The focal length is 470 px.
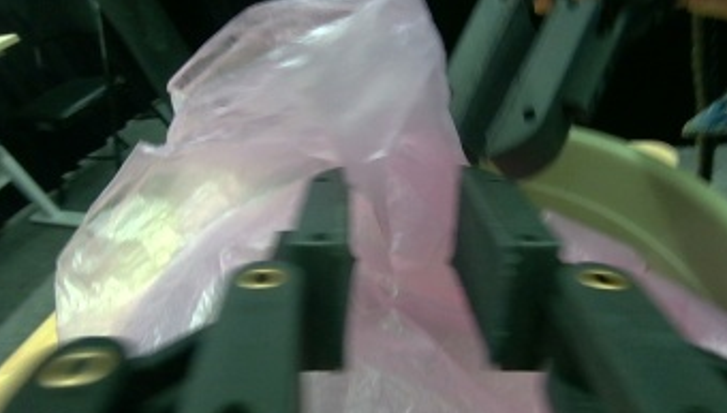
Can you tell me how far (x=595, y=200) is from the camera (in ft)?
0.640

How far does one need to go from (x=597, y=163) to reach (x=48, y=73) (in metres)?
2.499

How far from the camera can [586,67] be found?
10.7 cm

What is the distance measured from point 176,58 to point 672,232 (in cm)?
153.6

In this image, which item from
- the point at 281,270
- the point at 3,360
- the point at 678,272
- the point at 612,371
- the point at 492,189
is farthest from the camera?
the point at 3,360

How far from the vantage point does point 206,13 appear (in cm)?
138.1

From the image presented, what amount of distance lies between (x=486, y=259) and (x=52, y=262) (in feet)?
6.866

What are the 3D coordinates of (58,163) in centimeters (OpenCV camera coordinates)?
(-144.1, -20.3, 219.1)

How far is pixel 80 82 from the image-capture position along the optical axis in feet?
6.372

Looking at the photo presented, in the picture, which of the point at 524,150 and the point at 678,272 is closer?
the point at 524,150

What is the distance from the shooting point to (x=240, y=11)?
1318mm

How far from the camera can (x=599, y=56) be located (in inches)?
4.20

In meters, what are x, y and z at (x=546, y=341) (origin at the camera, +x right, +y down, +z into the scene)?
(0.032, 0.023, 0.080)

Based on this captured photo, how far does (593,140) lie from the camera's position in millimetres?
186

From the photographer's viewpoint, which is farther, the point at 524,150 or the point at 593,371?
the point at 524,150

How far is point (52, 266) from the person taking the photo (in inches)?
69.07

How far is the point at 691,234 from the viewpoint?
0.520 feet

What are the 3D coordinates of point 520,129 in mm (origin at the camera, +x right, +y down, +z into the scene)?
(36, -17, 104)

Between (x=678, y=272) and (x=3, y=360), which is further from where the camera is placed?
(x=3, y=360)

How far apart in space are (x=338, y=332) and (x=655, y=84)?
1241mm

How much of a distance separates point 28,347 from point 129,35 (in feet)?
3.896

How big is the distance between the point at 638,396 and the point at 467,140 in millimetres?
72

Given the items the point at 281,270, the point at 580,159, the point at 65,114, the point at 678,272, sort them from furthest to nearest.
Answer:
the point at 65,114 > the point at 580,159 > the point at 678,272 > the point at 281,270
